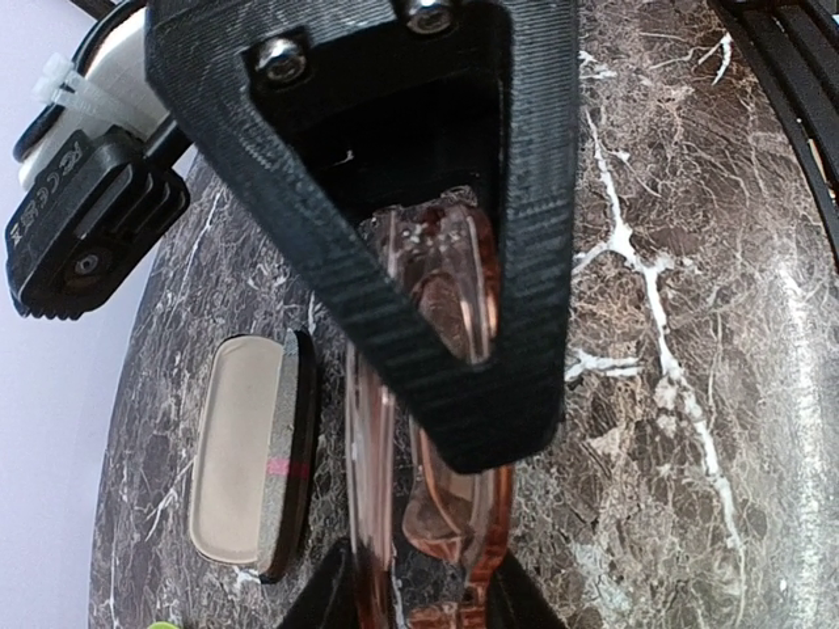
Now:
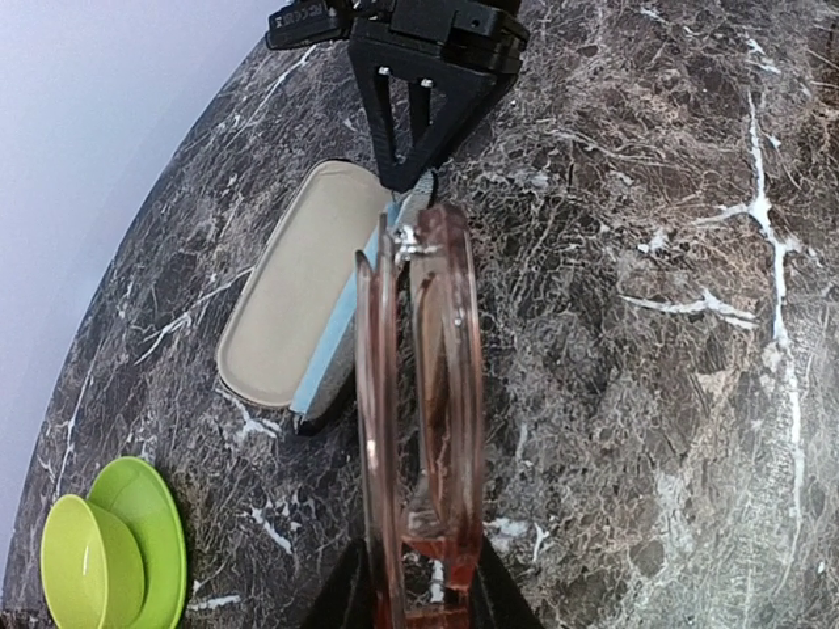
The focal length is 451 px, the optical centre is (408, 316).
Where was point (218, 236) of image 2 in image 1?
[178, 414]
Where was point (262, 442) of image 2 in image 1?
[253, 589]
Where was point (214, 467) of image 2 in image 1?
[225, 616]
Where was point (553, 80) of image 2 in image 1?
hidden
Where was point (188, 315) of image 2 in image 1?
[173, 490]
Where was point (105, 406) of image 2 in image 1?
[133, 581]
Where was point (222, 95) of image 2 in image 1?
[154, 273]
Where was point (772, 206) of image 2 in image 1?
[633, 230]
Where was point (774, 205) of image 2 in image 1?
[634, 228]
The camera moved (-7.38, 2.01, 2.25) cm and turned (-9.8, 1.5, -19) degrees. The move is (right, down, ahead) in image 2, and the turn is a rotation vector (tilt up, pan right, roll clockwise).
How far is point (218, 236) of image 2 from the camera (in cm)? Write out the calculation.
In image 1: (178, 414)
Lens distortion: too large to triangulate
Estimated depth ≈ 36.6 cm
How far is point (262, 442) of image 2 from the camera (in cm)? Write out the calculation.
In image 1: (253, 589)
Lens distortion: too large to triangulate
Estimated depth ≈ 26.3 cm
